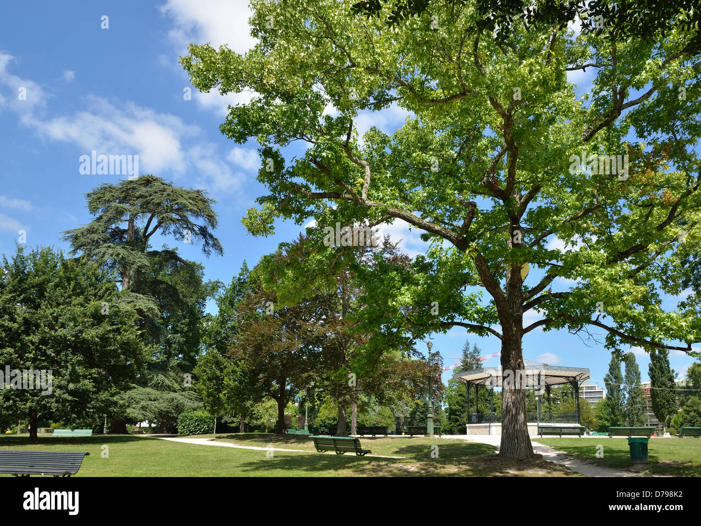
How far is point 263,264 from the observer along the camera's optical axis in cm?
1677

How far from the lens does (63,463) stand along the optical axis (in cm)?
981

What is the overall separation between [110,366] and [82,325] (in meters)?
3.23

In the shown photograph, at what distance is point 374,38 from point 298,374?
63.7ft

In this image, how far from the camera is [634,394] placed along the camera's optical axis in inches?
2604

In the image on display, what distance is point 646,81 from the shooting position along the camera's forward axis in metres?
12.9

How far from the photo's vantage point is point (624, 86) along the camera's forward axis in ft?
45.5

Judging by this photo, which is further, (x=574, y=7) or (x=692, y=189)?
(x=692, y=189)

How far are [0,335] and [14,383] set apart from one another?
2326 mm

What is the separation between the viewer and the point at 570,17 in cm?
904

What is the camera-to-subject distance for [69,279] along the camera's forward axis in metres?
25.6

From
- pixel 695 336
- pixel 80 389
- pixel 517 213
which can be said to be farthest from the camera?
pixel 80 389

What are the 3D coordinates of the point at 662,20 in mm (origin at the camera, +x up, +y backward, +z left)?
(4730, -8967, -6101)

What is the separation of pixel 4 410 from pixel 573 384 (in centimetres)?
2992

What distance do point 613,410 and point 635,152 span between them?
59.0m

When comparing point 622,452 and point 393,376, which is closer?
point 622,452

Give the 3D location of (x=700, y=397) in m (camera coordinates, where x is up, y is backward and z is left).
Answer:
(-15.33, -52.31, -39.93)

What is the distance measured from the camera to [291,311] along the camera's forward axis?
96.9 feet

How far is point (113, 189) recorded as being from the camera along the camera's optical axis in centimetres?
3388

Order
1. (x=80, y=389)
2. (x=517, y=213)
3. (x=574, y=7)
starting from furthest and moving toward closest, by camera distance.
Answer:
(x=80, y=389), (x=517, y=213), (x=574, y=7)

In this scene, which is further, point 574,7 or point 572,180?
point 572,180

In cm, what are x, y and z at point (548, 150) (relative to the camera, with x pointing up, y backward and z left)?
(289, -1182, -511)
